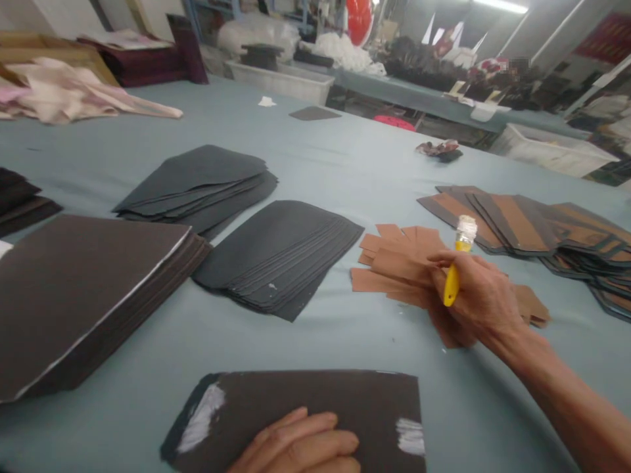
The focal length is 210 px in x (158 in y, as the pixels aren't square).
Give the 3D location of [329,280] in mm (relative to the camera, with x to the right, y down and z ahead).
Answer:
(22, 86, 300)

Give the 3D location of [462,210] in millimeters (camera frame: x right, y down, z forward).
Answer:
(342, -81, 449)

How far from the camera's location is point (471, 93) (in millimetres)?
1856

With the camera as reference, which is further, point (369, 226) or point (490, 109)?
point (490, 109)

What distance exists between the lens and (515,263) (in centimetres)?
36.8

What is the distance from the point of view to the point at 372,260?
317 mm

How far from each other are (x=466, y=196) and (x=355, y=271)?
1.361 ft

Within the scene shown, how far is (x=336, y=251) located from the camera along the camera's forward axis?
0.324 meters

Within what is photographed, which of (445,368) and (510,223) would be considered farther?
(510,223)

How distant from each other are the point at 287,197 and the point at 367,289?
0.907 feet

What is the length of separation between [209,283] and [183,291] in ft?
0.115

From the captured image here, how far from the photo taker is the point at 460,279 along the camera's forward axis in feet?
0.755

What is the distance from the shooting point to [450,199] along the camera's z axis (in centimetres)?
48.3

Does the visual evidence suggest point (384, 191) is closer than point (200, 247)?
No

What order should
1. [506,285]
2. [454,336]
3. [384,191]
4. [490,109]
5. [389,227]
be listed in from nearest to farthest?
1. [506,285]
2. [454,336]
3. [389,227]
4. [384,191]
5. [490,109]

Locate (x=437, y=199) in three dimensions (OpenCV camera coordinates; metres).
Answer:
(0.301, -0.120, 0.485)

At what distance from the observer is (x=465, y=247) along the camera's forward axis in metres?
0.253

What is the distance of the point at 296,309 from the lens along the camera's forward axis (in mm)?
263

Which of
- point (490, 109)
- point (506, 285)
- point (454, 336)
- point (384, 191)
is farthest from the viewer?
point (490, 109)

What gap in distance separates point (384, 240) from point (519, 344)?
0.239 meters

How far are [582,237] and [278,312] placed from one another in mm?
599

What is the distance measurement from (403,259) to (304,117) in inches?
31.10

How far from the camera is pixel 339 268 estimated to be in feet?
1.038
